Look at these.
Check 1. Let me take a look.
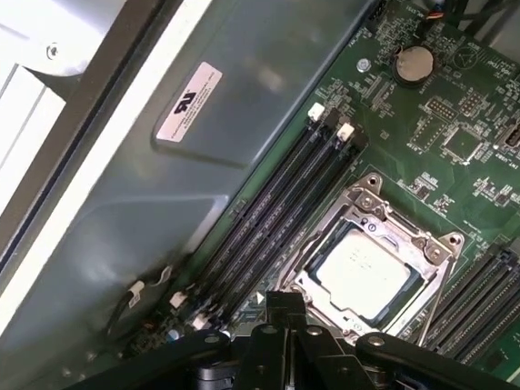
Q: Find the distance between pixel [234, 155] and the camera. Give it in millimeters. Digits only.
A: 192
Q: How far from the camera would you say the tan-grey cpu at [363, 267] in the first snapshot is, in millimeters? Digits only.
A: 208
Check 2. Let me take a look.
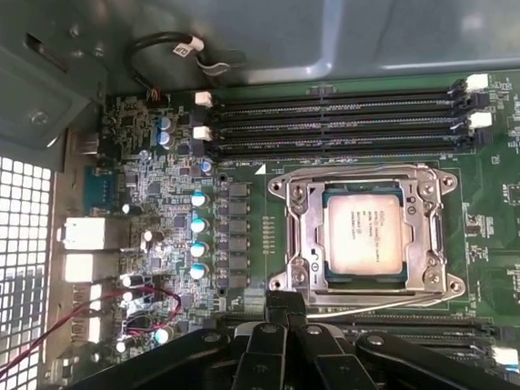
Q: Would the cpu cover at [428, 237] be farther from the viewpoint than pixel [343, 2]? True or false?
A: True
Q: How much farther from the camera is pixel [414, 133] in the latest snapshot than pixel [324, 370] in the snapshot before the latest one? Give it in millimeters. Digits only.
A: 108
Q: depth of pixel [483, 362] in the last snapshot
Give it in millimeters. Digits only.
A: 175
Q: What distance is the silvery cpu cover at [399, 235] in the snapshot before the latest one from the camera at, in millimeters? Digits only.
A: 204
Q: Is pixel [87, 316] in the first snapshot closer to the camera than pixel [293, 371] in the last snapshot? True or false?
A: False
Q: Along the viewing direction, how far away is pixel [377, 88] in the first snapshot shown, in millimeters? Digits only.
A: 213
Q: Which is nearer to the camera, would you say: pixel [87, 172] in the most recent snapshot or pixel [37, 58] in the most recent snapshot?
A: pixel [37, 58] in the most recent snapshot
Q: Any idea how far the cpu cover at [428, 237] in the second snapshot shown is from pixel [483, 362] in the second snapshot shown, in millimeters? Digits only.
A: 65
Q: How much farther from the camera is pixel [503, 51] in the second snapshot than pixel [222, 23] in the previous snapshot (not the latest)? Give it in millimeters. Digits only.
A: 78
